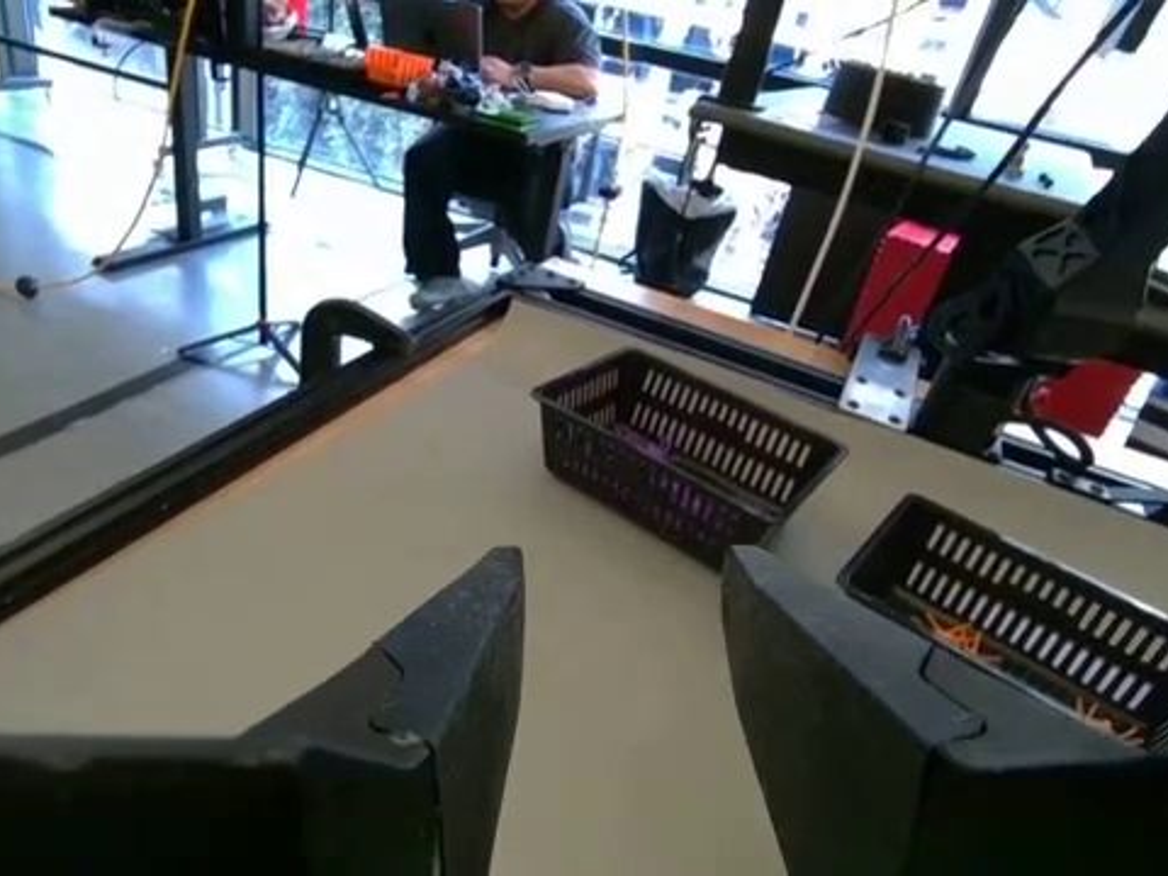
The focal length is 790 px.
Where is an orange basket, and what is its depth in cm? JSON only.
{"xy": [392, 69], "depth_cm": 190.4}
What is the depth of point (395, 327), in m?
0.544
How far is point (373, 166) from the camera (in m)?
3.438
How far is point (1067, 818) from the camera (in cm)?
4.4
